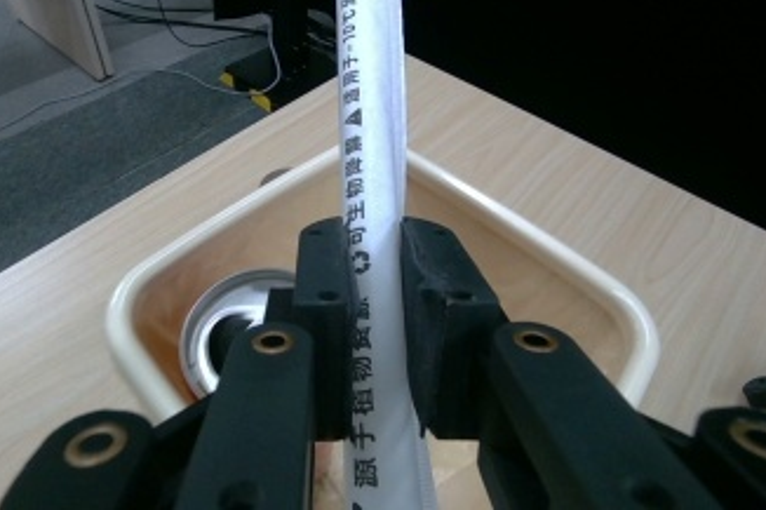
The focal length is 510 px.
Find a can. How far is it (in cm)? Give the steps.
Position in the image: (229, 309)
Edges: (184, 373), (263, 268)
Size in the image = √((263 − 184)² + (373 − 268)²) = 131 px
Actual size ≈ 4.4 cm
Distance = focal length × actual size / size in the image = 510 × 4.4 / 131 = 17.1 cm
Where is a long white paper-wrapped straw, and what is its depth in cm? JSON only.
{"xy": [386, 461], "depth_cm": 8.5}
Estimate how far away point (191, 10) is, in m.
1.85
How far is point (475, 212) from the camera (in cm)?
22.7
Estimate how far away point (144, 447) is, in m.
0.06
